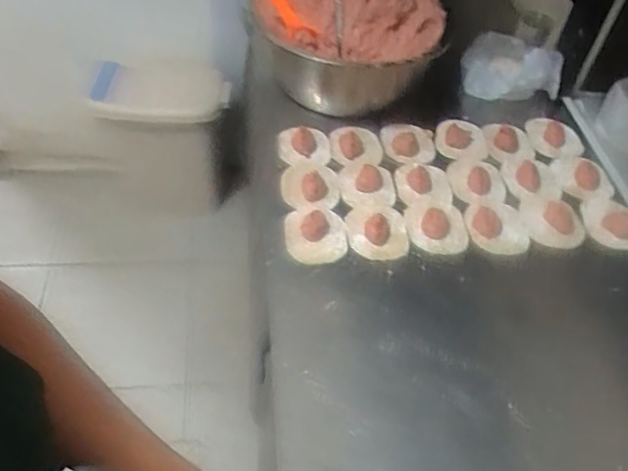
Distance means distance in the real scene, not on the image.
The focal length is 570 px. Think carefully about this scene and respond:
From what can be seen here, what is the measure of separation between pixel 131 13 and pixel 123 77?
6.88 inches

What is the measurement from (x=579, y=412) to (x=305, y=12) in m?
0.60

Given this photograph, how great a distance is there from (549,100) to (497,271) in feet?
1.15

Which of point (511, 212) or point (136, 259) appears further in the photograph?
point (136, 259)

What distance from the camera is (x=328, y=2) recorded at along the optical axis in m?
0.77

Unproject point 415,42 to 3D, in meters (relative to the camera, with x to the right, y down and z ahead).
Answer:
(0.136, -0.259, 0.763)

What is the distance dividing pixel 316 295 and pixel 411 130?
0.32 m

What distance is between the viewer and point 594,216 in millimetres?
722

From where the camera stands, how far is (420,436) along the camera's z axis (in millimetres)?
536

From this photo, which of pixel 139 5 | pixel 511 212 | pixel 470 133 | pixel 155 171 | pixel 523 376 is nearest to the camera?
pixel 523 376

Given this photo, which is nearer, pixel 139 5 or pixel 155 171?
pixel 139 5

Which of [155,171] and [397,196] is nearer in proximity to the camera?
[397,196]

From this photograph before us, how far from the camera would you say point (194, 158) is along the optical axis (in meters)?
1.75

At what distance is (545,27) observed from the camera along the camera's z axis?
3.125ft

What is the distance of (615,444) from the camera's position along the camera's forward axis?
539mm

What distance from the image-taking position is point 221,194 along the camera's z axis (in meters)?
1.73

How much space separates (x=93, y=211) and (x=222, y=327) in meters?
0.58

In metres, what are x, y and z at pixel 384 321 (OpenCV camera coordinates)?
(0.075, 0.092, 0.612)

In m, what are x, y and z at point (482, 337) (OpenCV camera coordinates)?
(0.181, 0.109, 0.610)

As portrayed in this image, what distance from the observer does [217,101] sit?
1.53m

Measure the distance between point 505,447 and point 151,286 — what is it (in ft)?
4.58

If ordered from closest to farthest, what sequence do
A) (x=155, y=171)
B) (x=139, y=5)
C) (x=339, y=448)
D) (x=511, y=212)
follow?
(x=339, y=448) → (x=511, y=212) → (x=139, y=5) → (x=155, y=171)

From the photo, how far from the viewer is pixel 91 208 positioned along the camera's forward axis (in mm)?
1820
